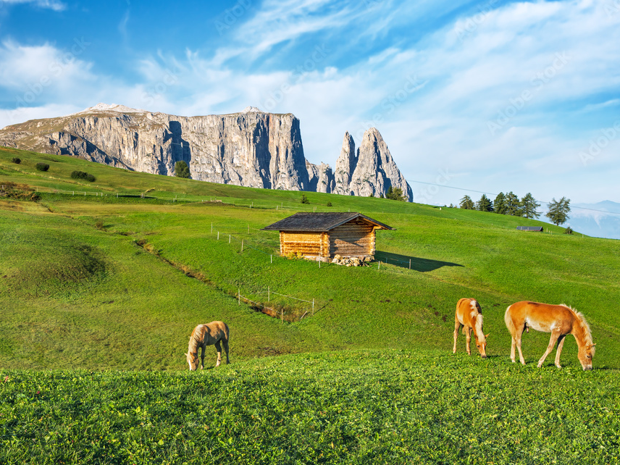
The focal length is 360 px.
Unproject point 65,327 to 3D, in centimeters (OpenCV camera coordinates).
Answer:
(-1474, 578, 2289)

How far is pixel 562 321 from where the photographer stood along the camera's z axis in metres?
13.2

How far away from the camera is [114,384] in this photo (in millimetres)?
9682

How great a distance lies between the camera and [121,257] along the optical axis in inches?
1498

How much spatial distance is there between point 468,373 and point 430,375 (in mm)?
1392

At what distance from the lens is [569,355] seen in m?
21.0

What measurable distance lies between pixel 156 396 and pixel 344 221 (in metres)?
30.1

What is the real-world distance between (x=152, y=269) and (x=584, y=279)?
46.4 m

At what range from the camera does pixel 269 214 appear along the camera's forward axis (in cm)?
6897

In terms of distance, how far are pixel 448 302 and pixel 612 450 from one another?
71.8ft

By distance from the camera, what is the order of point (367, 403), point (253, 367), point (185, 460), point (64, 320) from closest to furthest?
point (185, 460), point (367, 403), point (253, 367), point (64, 320)

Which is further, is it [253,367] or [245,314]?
[245,314]

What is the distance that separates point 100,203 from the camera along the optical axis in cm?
7178

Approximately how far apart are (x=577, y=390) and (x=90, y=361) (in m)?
21.2

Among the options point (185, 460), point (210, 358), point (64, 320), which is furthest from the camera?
point (64, 320)

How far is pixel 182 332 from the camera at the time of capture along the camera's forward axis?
23.3m

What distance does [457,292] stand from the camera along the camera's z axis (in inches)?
1222

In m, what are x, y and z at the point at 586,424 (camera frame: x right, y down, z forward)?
(6.79, 4.72, 8.54)

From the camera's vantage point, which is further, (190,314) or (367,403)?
(190,314)

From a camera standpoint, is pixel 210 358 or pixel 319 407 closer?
pixel 319 407

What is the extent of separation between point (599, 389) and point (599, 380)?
112cm

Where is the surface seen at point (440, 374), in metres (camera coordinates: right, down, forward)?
(4.41, 4.82, 12.05)

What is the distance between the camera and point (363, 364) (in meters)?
14.3
